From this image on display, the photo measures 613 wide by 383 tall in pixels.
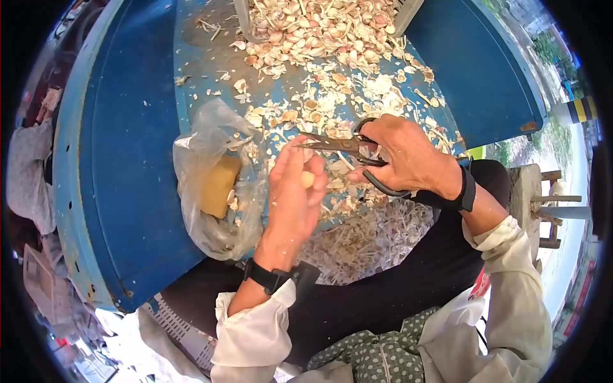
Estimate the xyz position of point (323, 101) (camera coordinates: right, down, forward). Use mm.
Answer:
(32, -167, 339)

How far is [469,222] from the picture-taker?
21.1cm

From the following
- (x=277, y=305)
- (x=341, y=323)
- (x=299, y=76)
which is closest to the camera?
(x=277, y=305)

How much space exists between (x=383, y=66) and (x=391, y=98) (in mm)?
96

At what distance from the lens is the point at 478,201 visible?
0.187 meters

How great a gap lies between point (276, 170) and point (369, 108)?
230 millimetres

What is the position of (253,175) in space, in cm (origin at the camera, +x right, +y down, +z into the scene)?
(-8.9, -2.6, 31.8)

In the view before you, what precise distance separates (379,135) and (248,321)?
0.278 m

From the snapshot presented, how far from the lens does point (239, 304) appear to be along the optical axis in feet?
0.683

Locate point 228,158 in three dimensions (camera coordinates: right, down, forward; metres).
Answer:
(-0.128, -0.053, 0.300)

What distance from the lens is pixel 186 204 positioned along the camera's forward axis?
21.6 cm

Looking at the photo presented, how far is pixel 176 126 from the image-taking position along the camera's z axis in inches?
12.12

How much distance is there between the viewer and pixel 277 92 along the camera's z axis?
13.30 inches

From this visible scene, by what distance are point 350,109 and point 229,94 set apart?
23.6 centimetres

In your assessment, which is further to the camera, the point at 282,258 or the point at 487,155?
the point at 487,155

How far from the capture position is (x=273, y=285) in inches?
8.49

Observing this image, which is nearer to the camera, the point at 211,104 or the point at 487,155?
the point at 211,104

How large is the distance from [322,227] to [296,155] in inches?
6.08

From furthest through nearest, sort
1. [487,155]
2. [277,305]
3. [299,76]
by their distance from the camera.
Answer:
[487,155]
[299,76]
[277,305]

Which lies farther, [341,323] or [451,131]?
[451,131]

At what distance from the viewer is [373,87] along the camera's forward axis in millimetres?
346

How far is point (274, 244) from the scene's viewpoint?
22.2 cm

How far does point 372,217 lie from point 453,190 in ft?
1.132
